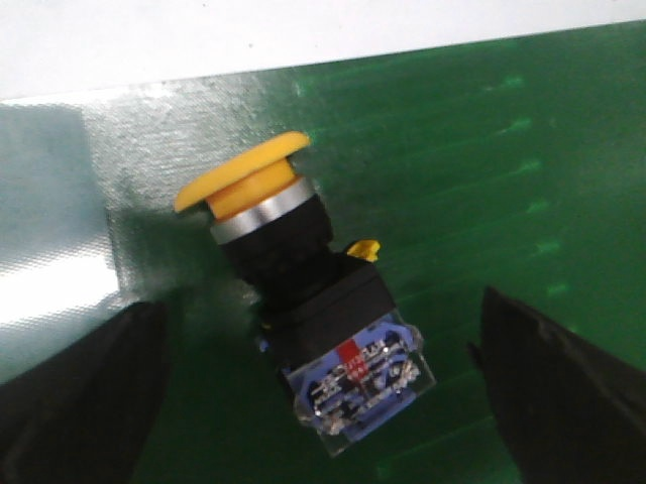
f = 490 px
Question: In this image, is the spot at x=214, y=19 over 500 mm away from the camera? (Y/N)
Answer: N

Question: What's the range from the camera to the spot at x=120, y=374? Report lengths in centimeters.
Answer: 8.8 cm

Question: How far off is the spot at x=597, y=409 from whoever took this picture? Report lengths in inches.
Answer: 2.9 in

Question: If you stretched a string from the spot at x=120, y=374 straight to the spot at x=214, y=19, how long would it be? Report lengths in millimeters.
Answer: 172 mm

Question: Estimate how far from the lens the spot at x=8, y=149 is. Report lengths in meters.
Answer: 0.135 m

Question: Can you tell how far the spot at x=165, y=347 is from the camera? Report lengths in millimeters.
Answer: 108 mm

